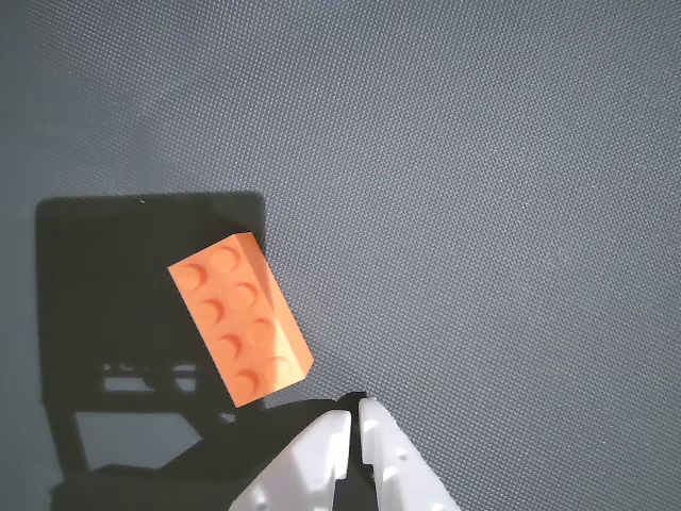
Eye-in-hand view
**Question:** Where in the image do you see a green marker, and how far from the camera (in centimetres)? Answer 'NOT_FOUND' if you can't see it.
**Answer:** NOT_FOUND

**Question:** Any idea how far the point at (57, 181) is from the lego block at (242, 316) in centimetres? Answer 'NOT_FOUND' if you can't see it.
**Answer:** 6.4 cm

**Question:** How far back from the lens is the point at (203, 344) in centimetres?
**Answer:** 9.5 cm

